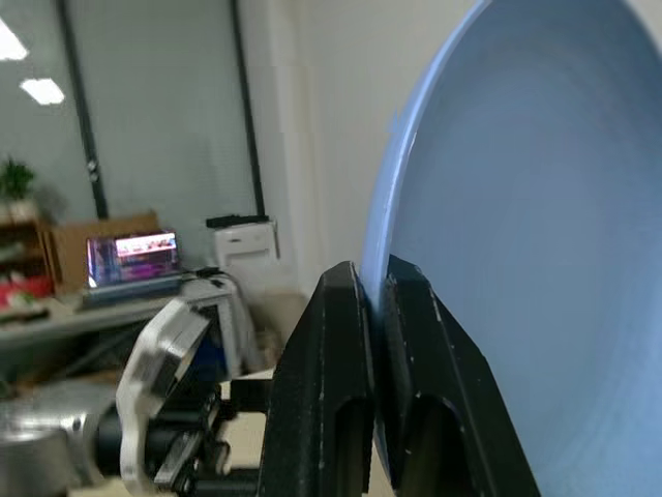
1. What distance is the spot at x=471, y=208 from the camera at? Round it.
Looks like 5 in.
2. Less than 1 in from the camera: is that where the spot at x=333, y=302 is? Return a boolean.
false
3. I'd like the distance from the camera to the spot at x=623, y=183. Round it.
Its depth is about 7 in.
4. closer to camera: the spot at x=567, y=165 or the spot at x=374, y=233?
It looks like the spot at x=374, y=233 is nearer.
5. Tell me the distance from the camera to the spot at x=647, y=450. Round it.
Maybe 6 in.
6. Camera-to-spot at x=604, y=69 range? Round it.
About 6 in from the camera.
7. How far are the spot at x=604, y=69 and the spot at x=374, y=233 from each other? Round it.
Just about 5 in.
